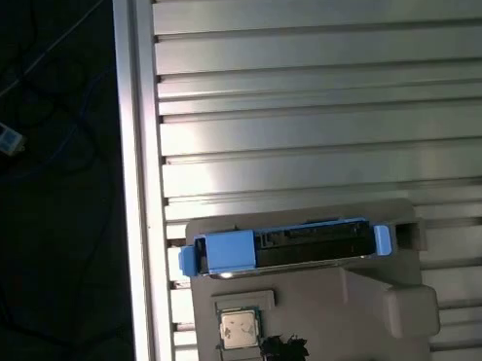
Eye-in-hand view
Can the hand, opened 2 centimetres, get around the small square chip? No
